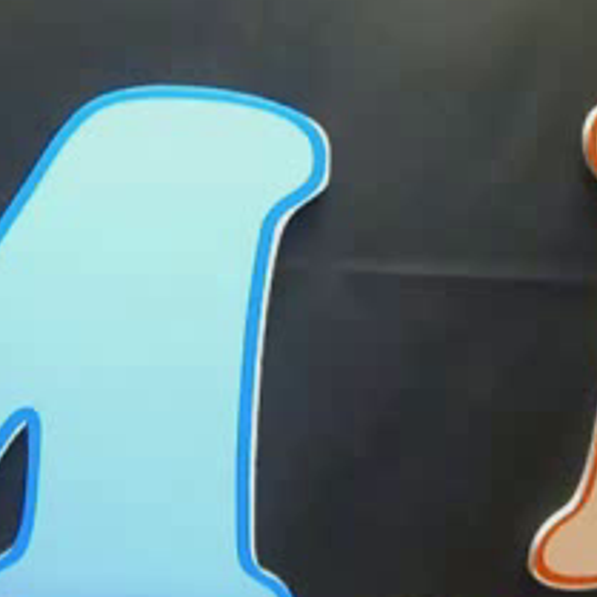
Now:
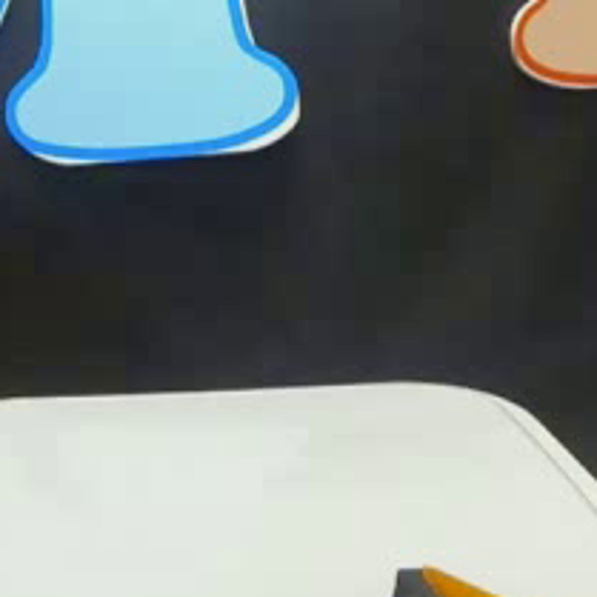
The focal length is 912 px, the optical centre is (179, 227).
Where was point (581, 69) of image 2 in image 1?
[592, 571]
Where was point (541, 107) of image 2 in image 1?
out of view
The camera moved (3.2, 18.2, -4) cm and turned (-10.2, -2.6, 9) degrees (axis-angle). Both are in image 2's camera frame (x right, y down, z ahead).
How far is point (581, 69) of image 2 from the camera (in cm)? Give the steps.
Match in image 1: (592, 571)
Lens distortion: too large to triangulate
Estimated depth ≈ 44.5 cm
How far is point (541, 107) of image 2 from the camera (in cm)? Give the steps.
Match in image 1: out of view, so can't triangulate
Estimated depth ≈ 45.0 cm
